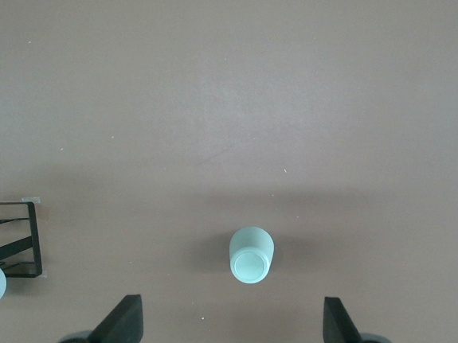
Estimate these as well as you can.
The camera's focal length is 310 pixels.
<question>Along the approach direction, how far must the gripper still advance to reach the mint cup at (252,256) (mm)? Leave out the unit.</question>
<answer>265</answer>
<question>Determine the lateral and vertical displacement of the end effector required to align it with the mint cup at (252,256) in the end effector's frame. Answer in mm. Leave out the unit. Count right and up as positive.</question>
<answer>8, -62</answer>
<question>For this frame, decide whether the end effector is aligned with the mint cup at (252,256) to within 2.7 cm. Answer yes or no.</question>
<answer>no</answer>
